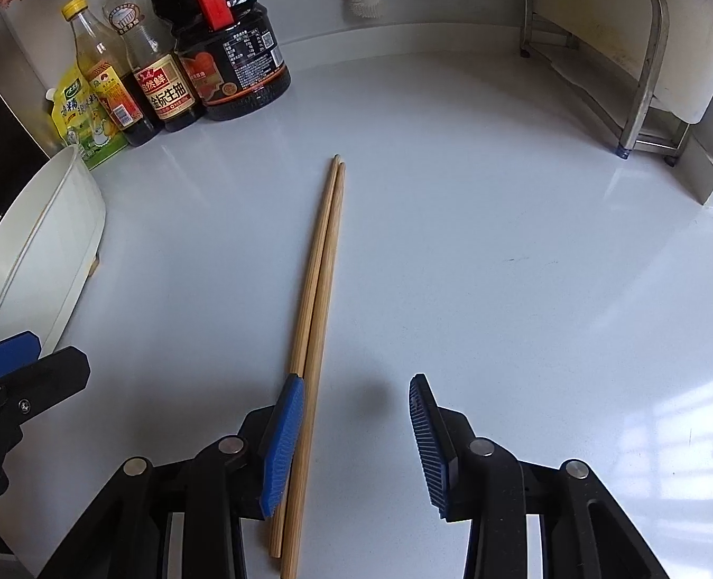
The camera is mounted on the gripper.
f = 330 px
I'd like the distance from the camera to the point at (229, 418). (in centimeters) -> 14.0
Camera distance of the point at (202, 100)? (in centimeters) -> 27.9
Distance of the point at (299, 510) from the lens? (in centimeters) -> 11.2
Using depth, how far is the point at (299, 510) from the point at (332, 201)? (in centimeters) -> 16.7
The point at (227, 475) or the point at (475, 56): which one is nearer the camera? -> point at (227, 475)
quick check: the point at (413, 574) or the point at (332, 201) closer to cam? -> point at (413, 574)
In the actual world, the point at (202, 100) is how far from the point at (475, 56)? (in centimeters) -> 31.3
